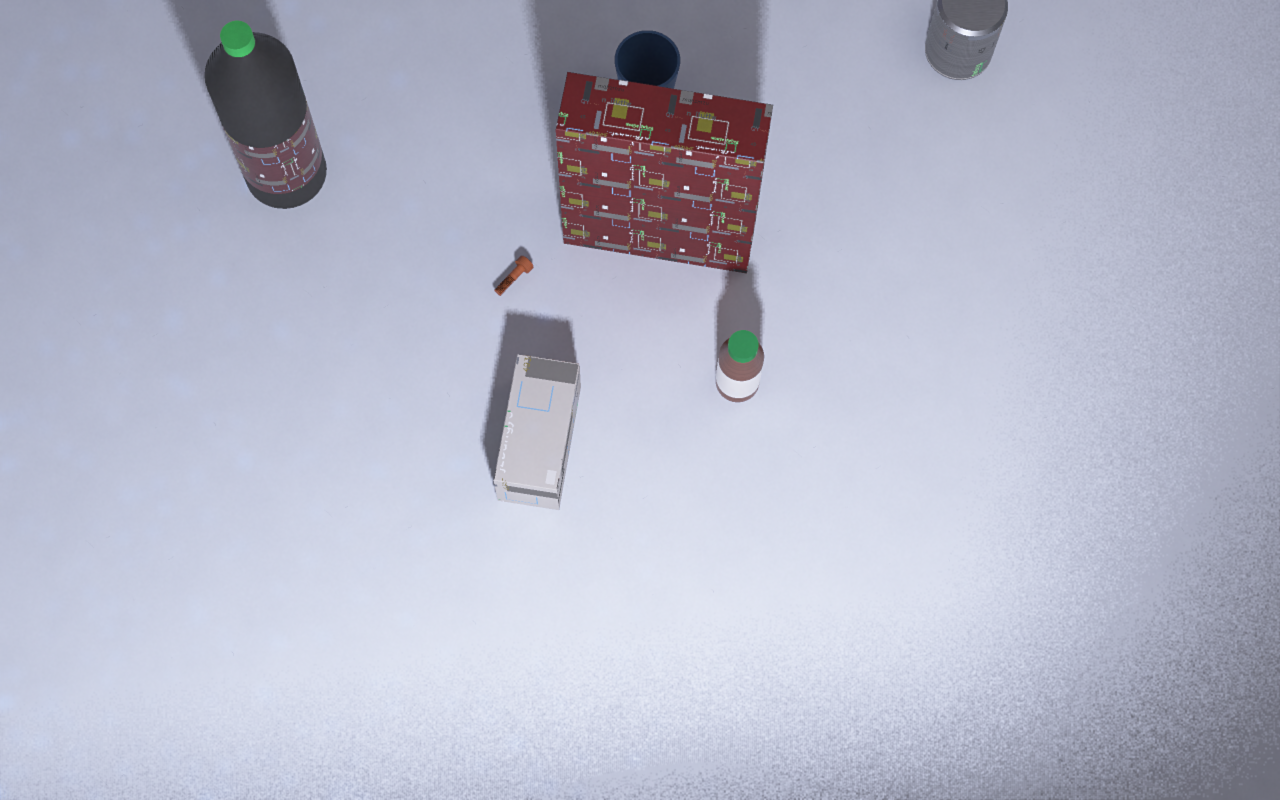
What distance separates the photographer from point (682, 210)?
2.15m

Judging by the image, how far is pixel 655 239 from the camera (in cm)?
223.1

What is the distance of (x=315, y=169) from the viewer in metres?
2.26

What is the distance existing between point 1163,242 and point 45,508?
1.20 meters

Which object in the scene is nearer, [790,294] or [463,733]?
[463,733]

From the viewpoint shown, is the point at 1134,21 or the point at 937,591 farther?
the point at 1134,21

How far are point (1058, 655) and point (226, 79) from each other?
992mm

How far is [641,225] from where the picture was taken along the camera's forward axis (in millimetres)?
2202

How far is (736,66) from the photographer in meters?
2.35

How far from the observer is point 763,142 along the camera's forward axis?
201.4 cm

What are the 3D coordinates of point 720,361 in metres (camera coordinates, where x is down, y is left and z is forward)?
(-0.039, -0.081, 2.161)

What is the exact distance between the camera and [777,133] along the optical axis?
91.67 inches

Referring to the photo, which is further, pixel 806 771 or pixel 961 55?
pixel 961 55

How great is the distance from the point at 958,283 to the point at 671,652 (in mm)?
499

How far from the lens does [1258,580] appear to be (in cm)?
218.0

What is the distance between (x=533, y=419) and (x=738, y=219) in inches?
11.21

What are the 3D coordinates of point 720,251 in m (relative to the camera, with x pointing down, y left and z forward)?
(-0.154, -0.083, 2.232)
